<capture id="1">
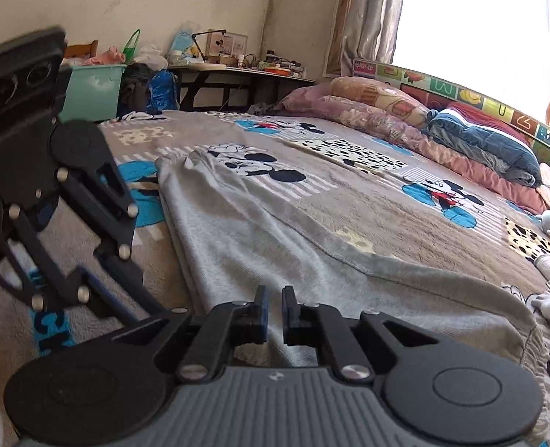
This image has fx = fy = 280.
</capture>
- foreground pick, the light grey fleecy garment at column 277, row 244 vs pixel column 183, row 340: pixel column 183, row 340
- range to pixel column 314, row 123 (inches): 44.9
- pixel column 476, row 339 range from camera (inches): 5.3
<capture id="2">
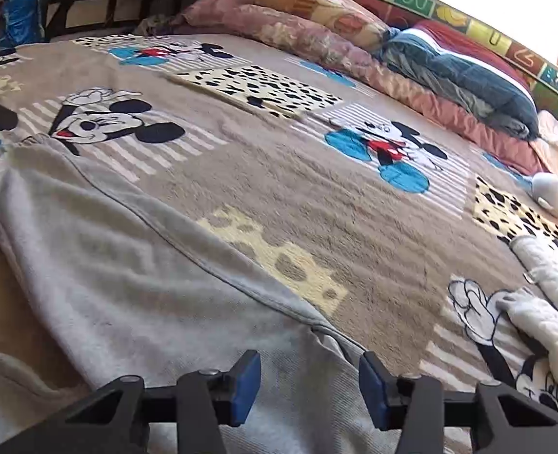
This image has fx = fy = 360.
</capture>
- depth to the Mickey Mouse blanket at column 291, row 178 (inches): 16.7
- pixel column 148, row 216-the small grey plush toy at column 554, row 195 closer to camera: pixel column 148, row 216
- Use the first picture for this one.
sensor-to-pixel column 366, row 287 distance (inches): 9.1
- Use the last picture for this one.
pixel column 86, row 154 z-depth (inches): 14.0
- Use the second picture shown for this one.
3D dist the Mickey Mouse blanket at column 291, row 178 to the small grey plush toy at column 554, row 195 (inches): 27.1
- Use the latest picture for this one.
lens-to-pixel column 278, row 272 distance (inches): 11.8
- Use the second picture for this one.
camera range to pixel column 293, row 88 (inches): 31.4
